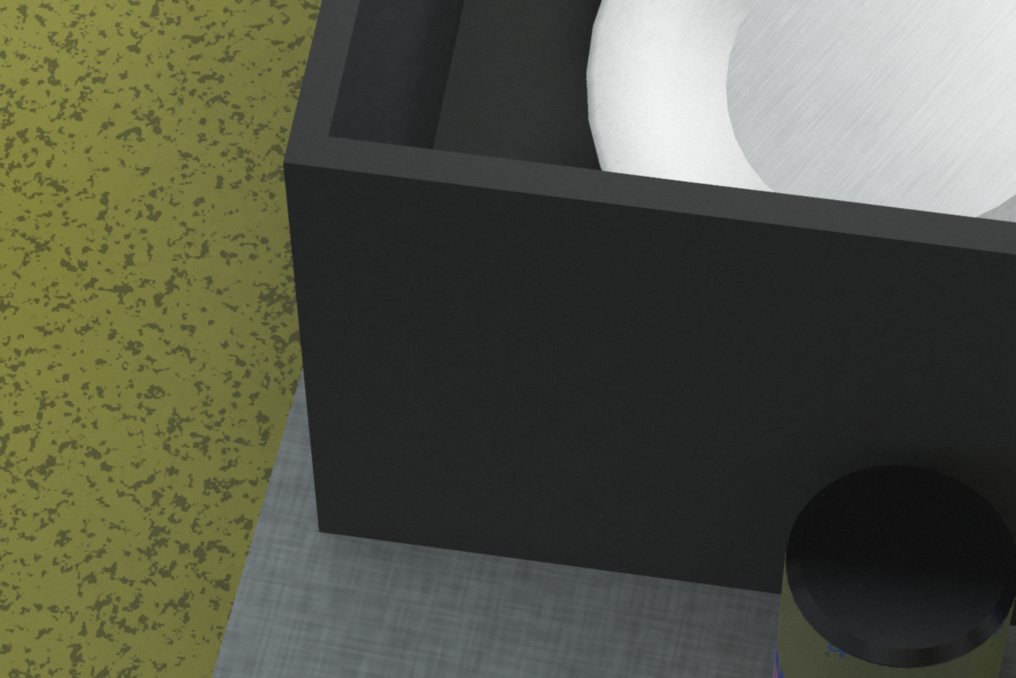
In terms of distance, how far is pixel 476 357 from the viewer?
1210mm

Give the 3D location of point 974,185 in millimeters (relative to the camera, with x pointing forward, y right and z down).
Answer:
(1302, 162, -53)

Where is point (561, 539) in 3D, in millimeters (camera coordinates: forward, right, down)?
(1298, 19, 69)

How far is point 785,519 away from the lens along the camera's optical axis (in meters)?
1.263

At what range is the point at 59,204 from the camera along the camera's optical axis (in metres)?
1.400

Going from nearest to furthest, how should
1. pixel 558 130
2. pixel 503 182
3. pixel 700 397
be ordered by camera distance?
pixel 503 182, pixel 700 397, pixel 558 130

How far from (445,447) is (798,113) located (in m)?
0.184

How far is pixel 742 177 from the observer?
132.2 cm

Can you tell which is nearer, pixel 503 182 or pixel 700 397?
pixel 503 182

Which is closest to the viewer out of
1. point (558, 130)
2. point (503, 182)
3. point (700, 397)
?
point (503, 182)

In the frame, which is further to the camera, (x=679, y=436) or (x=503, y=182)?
(x=679, y=436)

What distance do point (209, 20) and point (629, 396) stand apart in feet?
1.030

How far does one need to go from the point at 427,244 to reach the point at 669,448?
5.00 inches

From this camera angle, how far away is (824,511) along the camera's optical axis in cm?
119.5

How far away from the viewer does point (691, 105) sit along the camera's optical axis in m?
1.336

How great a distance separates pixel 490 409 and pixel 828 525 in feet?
0.397

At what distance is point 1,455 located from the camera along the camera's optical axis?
133.9 centimetres

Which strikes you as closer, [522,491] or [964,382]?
[964,382]

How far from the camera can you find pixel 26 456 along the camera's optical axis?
52.72 inches

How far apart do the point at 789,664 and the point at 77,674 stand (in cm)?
25.1

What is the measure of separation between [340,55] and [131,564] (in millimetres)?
241

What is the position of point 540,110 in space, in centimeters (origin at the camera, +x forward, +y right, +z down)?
(141.8, 1.2, -8.6)

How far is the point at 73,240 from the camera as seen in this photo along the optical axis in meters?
1.391
